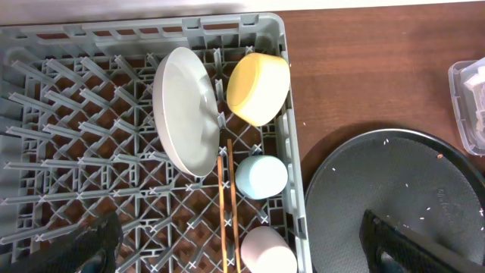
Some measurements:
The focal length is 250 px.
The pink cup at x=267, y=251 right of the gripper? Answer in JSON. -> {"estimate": true}
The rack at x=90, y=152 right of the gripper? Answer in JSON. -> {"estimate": false}
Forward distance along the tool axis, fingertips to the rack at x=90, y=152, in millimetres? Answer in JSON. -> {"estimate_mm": 313}
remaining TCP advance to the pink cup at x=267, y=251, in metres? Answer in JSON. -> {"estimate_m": 0.160}
